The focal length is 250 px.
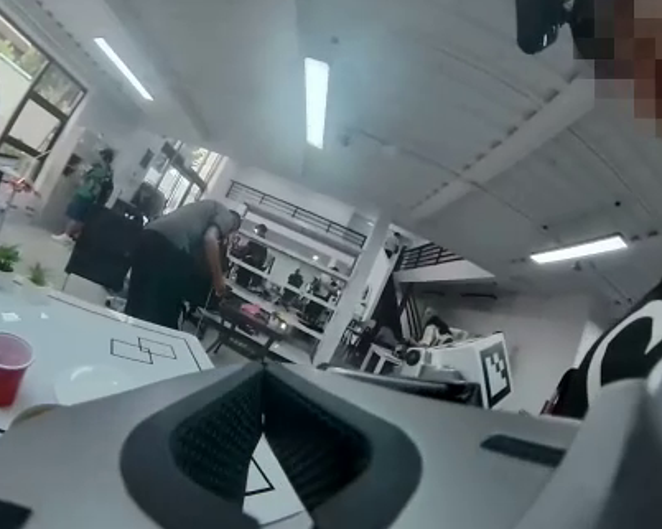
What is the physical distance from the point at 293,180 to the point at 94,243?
344.0 centimetres

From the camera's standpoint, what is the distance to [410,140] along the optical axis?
251.3 centimetres

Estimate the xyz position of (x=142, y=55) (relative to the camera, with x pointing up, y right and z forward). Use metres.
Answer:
(2.408, -1.962, 1.698)

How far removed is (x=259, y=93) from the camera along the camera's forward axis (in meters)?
2.40

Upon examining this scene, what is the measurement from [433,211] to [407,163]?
87.5cm

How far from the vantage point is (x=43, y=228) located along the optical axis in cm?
221.3

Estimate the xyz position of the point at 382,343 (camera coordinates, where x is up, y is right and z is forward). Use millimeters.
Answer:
(-1306, 887, 4207)

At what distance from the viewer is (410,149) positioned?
264.5 centimetres

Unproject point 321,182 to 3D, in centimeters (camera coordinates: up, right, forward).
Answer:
(133.9, -11.3, 397.1)

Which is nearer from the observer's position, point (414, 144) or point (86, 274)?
point (86, 274)

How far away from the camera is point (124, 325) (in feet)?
1.60

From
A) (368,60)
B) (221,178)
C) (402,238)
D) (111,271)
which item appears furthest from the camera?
(402,238)

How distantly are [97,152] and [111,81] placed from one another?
134.8 centimetres

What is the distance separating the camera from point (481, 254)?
13.953 ft

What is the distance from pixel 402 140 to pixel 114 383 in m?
2.96

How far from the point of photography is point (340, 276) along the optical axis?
12.372ft

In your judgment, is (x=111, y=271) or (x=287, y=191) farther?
(x=287, y=191)

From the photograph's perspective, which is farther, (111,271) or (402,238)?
(402,238)

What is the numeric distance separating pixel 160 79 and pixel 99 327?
3434mm

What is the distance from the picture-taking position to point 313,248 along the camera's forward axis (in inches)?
152.20

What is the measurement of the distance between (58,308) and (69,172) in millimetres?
4320

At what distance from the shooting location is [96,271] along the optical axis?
130.2 cm

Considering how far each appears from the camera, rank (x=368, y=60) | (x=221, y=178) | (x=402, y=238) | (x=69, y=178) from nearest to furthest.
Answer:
(x=368, y=60) → (x=69, y=178) → (x=221, y=178) → (x=402, y=238)
